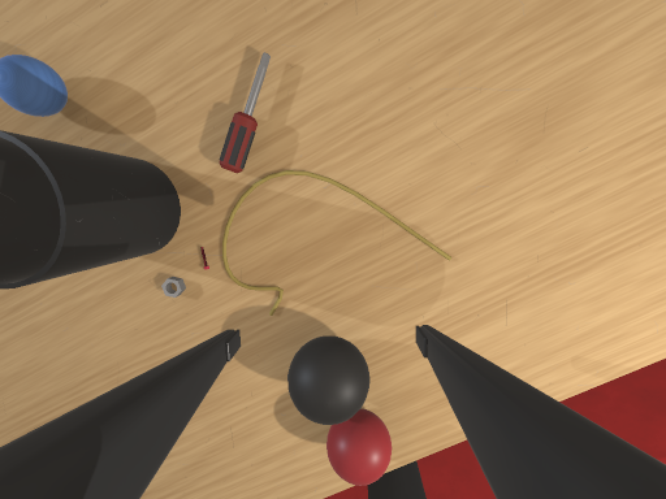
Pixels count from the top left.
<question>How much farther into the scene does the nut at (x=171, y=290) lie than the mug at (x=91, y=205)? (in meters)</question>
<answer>0.101</answer>
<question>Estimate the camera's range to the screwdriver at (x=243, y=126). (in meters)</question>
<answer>0.236</answer>
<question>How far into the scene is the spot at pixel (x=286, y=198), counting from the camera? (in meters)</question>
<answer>0.263</answer>
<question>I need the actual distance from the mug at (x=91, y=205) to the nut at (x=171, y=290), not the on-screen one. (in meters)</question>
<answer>0.119</answer>
